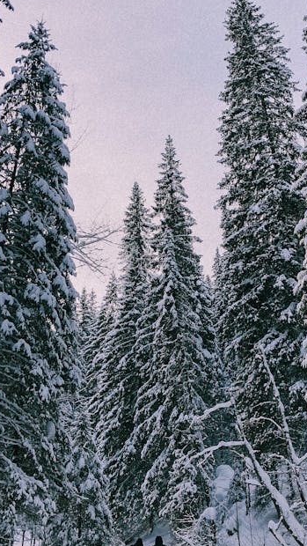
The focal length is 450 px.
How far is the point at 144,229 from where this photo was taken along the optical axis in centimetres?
2939

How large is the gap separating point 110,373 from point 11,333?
19.8 meters

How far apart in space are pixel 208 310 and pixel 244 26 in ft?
47.0

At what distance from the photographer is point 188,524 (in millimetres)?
18482

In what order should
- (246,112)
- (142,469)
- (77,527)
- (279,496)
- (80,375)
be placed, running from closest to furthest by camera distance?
1. (279,496)
2. (80,375)
3. (77,527)
4. (246,112)
5. (142,469)

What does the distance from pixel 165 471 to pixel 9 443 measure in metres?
12.2

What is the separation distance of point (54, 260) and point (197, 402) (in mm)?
10957

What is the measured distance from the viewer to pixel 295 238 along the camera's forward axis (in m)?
17.1

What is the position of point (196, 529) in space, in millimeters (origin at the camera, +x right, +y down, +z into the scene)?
(1595, 9517, 16858)

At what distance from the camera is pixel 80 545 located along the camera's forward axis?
16543 millimetres

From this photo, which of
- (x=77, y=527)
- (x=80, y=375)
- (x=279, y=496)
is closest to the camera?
(x=279, y=496)

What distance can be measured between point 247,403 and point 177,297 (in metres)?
6.07

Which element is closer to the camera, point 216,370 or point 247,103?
point 247,103

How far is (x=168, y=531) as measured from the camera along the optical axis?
25.5m

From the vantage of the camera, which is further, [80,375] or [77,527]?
[77,527]

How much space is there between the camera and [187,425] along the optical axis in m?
19.0

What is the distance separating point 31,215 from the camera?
11.3 m

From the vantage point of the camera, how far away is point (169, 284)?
20.8 meters

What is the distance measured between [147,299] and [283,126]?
417 inches

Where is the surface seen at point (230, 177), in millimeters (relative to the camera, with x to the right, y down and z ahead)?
(3451, -4265, 20273)

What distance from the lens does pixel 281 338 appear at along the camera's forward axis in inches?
651

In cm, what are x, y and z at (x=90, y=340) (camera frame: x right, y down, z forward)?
(-605, 641, 4297)

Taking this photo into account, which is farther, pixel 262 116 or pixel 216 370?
pixel 216 370
